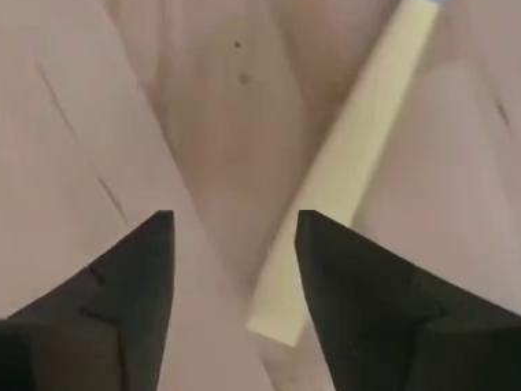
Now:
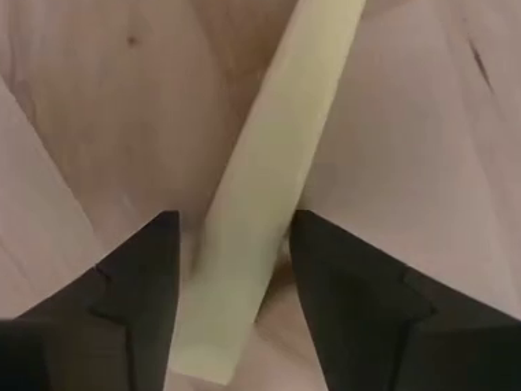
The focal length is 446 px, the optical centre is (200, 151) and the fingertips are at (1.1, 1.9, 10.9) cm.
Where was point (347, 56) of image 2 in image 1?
[400, 104]
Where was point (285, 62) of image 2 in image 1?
[354, 105]
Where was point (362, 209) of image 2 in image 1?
[406, 213]
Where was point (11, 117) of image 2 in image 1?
[150, 128]
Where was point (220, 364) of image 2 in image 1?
[288, 328]
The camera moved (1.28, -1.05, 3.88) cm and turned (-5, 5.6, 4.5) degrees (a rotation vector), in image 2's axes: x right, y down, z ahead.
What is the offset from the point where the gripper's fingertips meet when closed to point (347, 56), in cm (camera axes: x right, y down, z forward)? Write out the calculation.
Same point in image 1: (400, 104)
Lens distortion: small
Corrected for the turn = (400, 104) rotated by (5, -5.6, -4.5) degrees = (346, 53)
Parallax in y = 53 - 56 = -3 px, too small to triangulate
Estimated depth ≈ 9.7 cm
Right of the camera = (x - centre x) · depth / focal length = (347 - 200) · 9.7 / 446 = 3.2 cm
Down from the camera = (y - centre y) · depth / focal length = (56 - 151) · 9.7 / 446 = -2.1 cm
From the fingertips = (right, down, depth) - fingertips = (3.2, -2.1, 9.7) - (1.1, 1.9, 10.9) = (2.1, -4.0, -1.2) cm
Between the fingers? no
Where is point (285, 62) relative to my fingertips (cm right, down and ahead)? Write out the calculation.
Same point in image 1: (354, 105)
Lens distortion: small
Corrected for the turn = (354, 105) rotated by (5, -5.6, -4.5) degrees = (303, 57)
Parallax in x = 303 - 285 = 18 px
Pixels from centre = 303 - 200 = 103 px
Depth = (focal length · move right - pixels from centre · move ahead) / parallax = (446 · 1.28 - 103 · 3.88) / 18 = (570.88 - 399.64) / 18 = 171.24 / 18 = 9.5 cm
Right of the camera = (x - centre x) · depth / focal length = (285 - 200) · 9.5 / 446 = 1.8 cm
Down from the camera = (y - centre y) · depth / focal length = (62 - 151) · 9.5 / 446 = -1.9 cm
From the fingertips = (right, down, depth) - fingertips = (1.8, -1.9, 9.5) - (1.1, 1.9, 10.9) = (0.7, -3.8, -1.4) cm
Between the fingers? no
